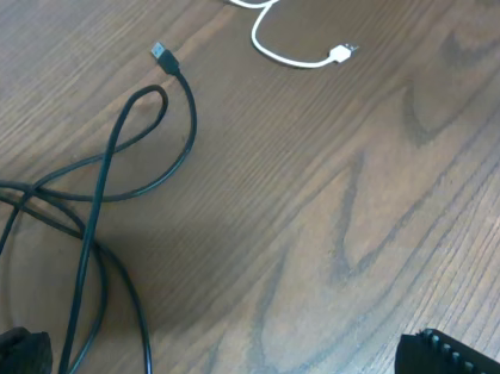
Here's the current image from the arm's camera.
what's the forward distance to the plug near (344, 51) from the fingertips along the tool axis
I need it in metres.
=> Along the gripper's pointing direction, the plug near (344, 51) lies ahead of the fingertips by 0.324 metres.
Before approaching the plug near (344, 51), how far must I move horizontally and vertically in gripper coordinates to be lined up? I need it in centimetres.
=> Aligning the claw with the plug near (344, 51) in the gripper frame takes 11.1 centimetres to the right and 5.1 centimetres up.
